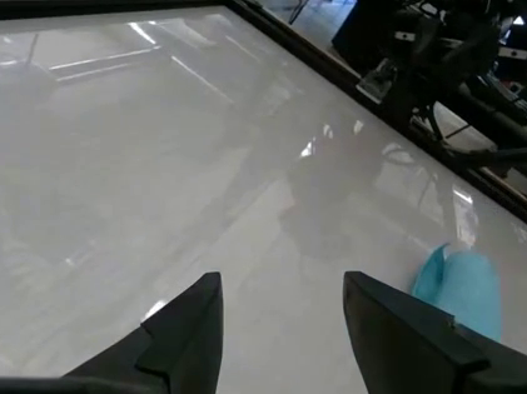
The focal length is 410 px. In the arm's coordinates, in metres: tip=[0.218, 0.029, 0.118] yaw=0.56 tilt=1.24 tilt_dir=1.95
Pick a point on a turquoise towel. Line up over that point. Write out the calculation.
Turquoise towel: pixel (456, 284)
Where the gripper would land: below the image
Error right in the image: about 0.245 m
Error up in the image: about 0.164 m
Image right, in the arm's axes = (cos(yaw), sin(yaw)) = (cos(0.56), sin(0.56)) = (0.847, 0.531)
Image up, in the arm's axes = (-sin(yaw), cos(yaw)) = (-0.531, 0.847)
Move = error right * image right + error up * image up = 0.245 * (0.847, 0.531) + 0.164 * (-0.531, 0.847) = (0.120, 0.269) m
New position = tip + move = (0.218, 0.029) + (0.120, 0.269) = (0.338, 0.298) m
Distance to move = sqrt(0.120^2 + 0.269^2) = 0.295 m
Lined up before moving (within 0.02 m)? 0.295 >= 0.02, so no
